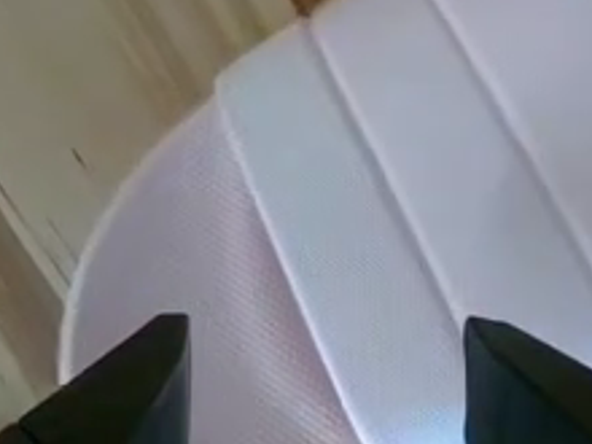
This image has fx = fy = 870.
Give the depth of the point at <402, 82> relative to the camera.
15.7 cm
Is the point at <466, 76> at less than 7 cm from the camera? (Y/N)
N
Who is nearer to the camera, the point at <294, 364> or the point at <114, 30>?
The point at <294, 364>
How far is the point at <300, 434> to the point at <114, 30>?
10.5 cm
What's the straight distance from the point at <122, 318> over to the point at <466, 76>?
8.3 cm
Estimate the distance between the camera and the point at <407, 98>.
15.6 cm
